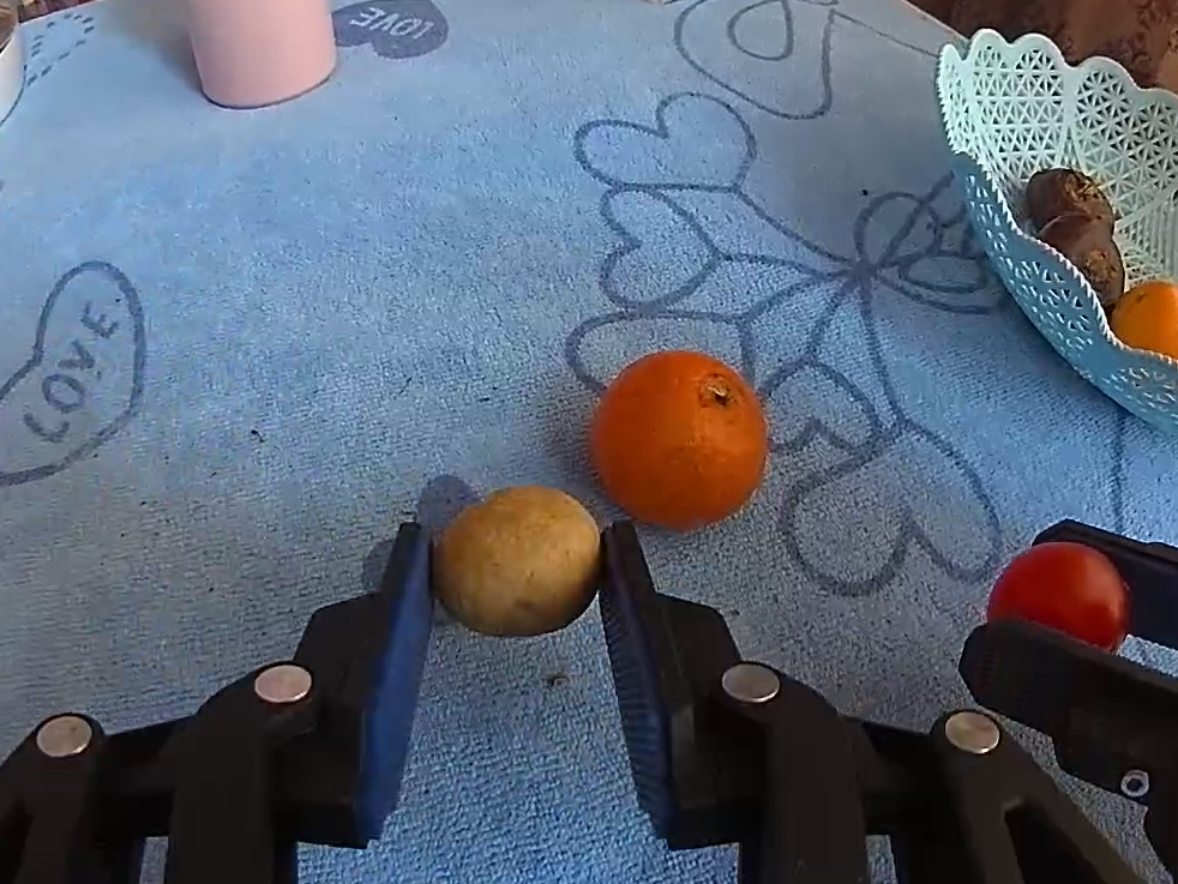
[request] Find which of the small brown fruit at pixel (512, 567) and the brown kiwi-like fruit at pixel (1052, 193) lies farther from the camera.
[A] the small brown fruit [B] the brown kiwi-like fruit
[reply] B
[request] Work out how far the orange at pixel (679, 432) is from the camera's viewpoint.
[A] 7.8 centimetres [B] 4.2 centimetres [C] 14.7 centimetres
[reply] C
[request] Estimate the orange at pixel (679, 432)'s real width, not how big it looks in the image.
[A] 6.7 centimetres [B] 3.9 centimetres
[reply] B
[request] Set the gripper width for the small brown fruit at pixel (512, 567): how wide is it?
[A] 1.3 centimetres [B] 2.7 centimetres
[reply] B
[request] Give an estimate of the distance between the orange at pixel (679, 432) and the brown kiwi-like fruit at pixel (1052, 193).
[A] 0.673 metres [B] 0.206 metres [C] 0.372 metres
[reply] B
